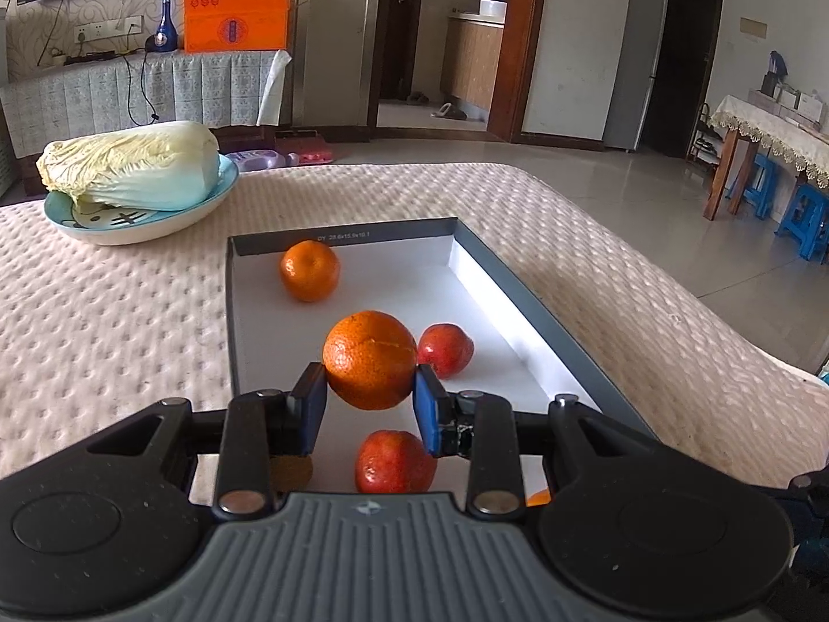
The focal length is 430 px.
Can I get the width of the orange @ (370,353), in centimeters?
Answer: 3.2
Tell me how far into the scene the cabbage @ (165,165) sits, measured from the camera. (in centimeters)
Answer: 33.7
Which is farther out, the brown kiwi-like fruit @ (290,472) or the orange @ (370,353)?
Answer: brown kiwi-like fruit
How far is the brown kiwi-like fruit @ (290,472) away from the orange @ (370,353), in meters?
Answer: 0.072
